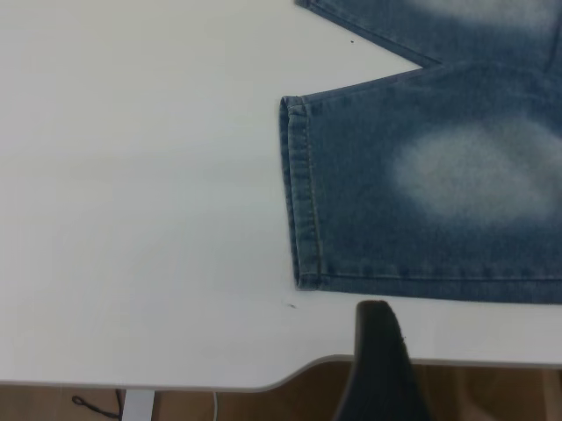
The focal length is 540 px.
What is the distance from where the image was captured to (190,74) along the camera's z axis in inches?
20.26

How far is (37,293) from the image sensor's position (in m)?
0.403

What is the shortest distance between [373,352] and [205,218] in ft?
1.133

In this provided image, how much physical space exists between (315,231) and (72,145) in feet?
0.748

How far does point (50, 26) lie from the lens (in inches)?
21.60

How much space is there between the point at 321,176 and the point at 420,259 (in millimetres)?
106

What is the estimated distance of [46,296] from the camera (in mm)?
402

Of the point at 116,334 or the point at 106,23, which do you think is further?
the point at 106,23

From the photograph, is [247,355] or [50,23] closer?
[247,355]

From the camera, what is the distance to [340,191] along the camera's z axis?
0.442 metres

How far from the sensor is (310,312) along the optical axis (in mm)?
393

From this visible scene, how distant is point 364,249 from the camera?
41.5cm

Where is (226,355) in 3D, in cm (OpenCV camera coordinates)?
(-4.2, 9.8, 37.7)

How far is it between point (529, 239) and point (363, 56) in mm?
231

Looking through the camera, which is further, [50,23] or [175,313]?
[50,23]

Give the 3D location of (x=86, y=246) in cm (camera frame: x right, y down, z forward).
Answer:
(-15.6, 2.4, 42.2)

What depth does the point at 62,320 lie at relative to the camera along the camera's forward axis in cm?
39.2

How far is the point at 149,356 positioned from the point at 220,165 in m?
0.170

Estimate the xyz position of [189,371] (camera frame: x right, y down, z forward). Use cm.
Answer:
(-6.7, 10.7, 37.3)

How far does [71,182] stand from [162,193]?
3.05 inches

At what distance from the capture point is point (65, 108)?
1.623 ft
